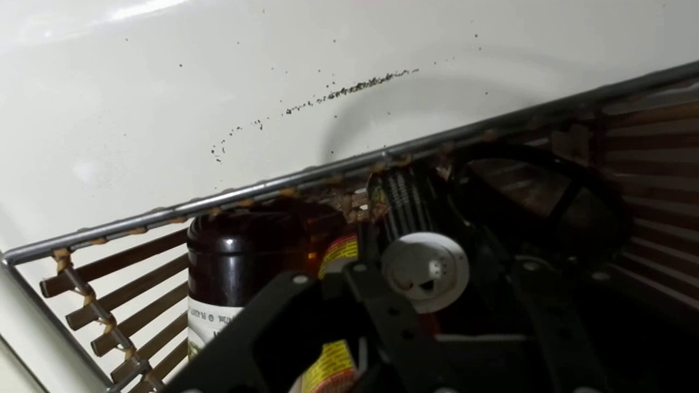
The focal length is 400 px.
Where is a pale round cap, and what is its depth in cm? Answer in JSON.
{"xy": [426, 269], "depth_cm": 16.7}
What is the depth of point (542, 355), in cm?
8.2
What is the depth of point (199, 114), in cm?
23.8
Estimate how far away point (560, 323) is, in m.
0.091
